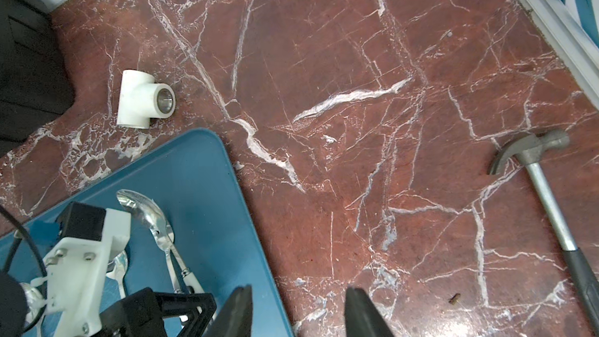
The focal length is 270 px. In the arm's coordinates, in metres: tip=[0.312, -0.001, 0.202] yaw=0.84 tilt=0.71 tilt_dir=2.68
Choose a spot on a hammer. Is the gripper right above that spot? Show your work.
Hammer: at (563, 235)
Where the gripper would land: (339, 243)
Offset right in the image ≈ 0.186 m
Offset up in the image ≈ 0.012 m
Image right, in the arm's axes = (cos(yaw), sin(yaw)) = (cos(0.84), sin(0.84)) = (0.667, 0.745)
Image up, in the arm's axes = (-sin(yaw), cos(yaw)) = (-0.745, 0.667)
Move = offset right * image right + offset up * image up = 0.186 * (0.667, 0.745) + 0.012 * (-0.745, 0.667) = (0.115, 0.147) m
Goal = tip + move = (0.312, -0.001) + (0.115, 0.147) = (0.427, 0.146) m
Distance to move = sqrt(0.115^2 + 0.147^2) = 0.187 m
Lined up (within 0.02 m)? 0.187 >= 0.02, so no
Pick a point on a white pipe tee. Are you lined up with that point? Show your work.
White pipe tee: at (142, 99)
Where the gripper would land: (339, 243)
Offset right in the image ≈ -0.212 m
Offset up in the image ≈ 0.143 m
Image right, in the arm's axes = (cos(yaw), sin(yaw)) = (cos(0.84), sin(0.84)) = (0.667, 0.745)
Image up, in the arm's axes = (-sin(yaw), cos(yaw)) = (-0.745, 0.667)
Move = offset right * image right + offset up * image up = -0.212 * (0.667, 0.745) + 0.143 * (-0.745, 0.667) = (-0.248, -0.063) m
Goal = tip + move = (0.312, -0.001) + (-0.248, -0.063) = (0.064, -0.064) m
Distance to move = sqrt((-0.248)^2 + (-0.063)^2) = 0.256 m
Lined up (within 0.02 m)? 0.256 >= 0.02, so no
